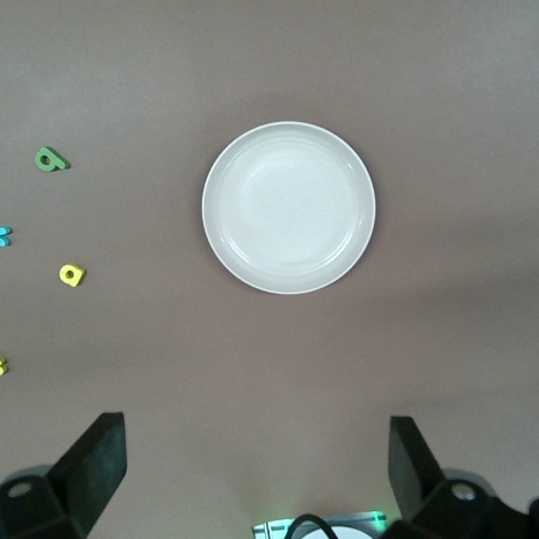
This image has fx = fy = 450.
Tell me if the beige plate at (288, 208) is further right than the fingers. Return a boolean.
true
Quick check: fingertips to the beige plate, along the approach axis, how far? Tell me briefly.
About 15 inches.
